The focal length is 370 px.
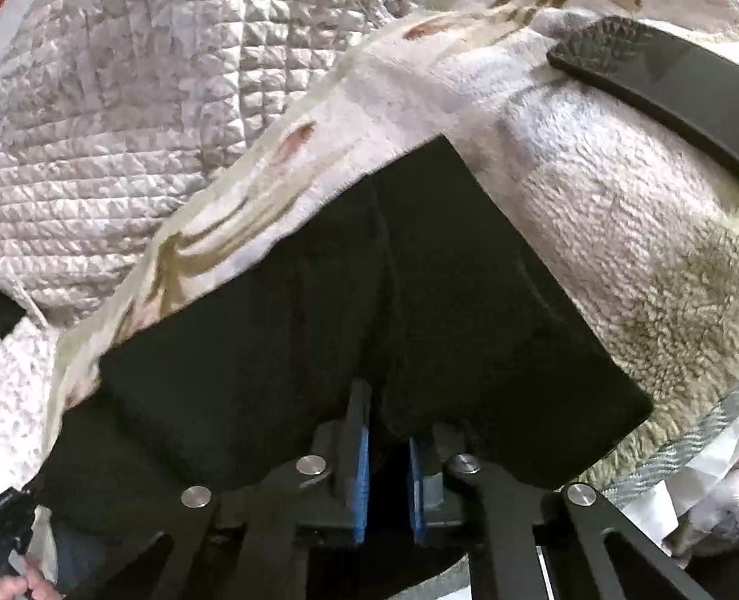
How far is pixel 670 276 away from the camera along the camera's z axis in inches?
4.01

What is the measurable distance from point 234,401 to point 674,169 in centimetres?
21.9

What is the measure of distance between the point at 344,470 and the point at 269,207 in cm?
27.1

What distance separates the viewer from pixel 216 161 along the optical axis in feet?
1.54

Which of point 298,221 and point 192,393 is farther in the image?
point 298,221

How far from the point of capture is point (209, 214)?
15.66 inches

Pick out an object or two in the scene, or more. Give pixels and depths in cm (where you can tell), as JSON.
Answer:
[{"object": "quilted bed cover", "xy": [143, 72], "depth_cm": 36.2}, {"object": "fleece blanket", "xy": [658, 254], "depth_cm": 10.7}, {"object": "black phone", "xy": [683, 97]}, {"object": "pants", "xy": [325, 315], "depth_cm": 16.2}]

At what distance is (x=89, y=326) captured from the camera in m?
0.51

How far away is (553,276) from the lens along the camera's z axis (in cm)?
13.6

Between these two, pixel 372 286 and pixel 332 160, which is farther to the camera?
pixel 332 160

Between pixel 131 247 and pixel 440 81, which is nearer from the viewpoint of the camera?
pixel 440 81

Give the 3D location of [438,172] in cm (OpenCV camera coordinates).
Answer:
(3.6, -6.8, 18.8)

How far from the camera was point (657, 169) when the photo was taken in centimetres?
11.5

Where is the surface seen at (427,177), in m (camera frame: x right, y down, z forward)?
(0.030, -0.065, 0.189)

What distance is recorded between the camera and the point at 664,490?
0.09 meters

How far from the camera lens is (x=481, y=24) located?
0.845 feet

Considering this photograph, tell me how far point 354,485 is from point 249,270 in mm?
164

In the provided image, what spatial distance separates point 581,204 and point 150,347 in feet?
0.84
